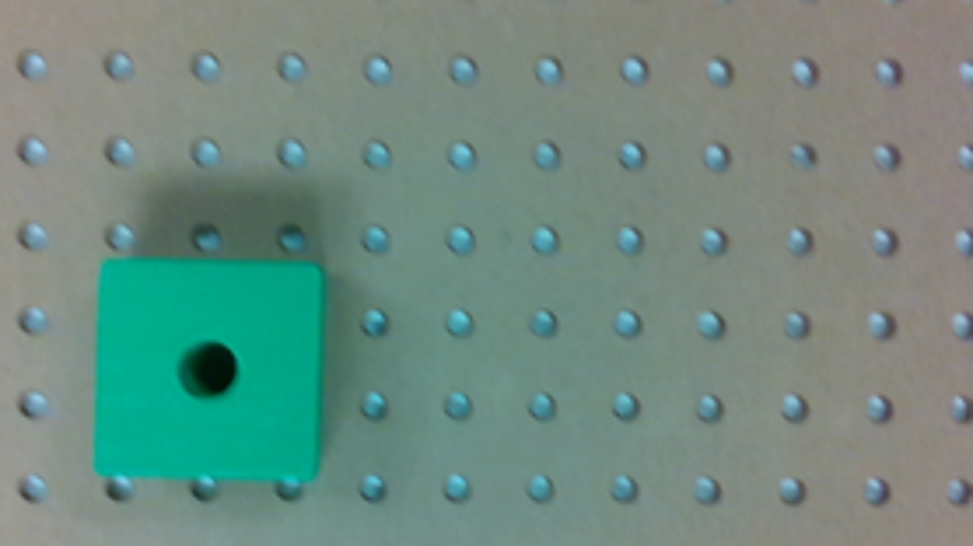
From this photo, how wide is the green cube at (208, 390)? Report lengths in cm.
6.0 cm
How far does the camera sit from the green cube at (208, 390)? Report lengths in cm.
30.4 cm
